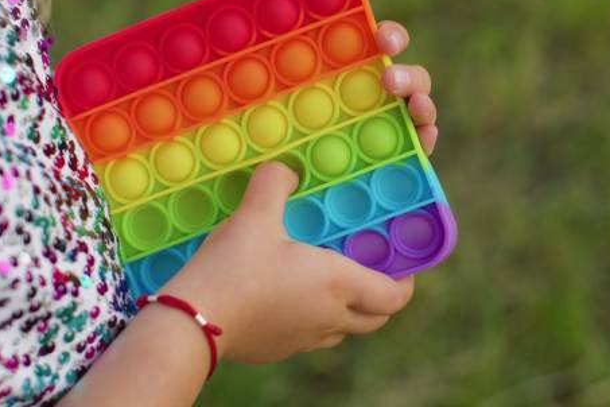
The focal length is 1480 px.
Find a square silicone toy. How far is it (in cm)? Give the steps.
Pixel: (253, 113)
Opposite edges: (59, 86), (426, 159)
Apparent size = √((426 − 59)² + (159 − 86)²) = 374 px
Real size ≈ 15.4 cm
Distance from the camera = focal length × real size / apparent size = 1480 × 15.4 / 374 = 60.9 cm
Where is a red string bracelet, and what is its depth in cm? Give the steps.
Pixel: (191, 313)
Opposite edges: (144, 294), (217, 356)
Apparent size = √((217 − 144)² + (356 − 294)²) = 96 px
Real size ≈ 3.6 cm
Distance from the camera = focal length × real size / apparent size = 1480 × 3.6 / 96 = 55.5 cm
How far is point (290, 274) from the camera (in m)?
0.581
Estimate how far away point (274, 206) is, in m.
0.577
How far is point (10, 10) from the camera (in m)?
0.560
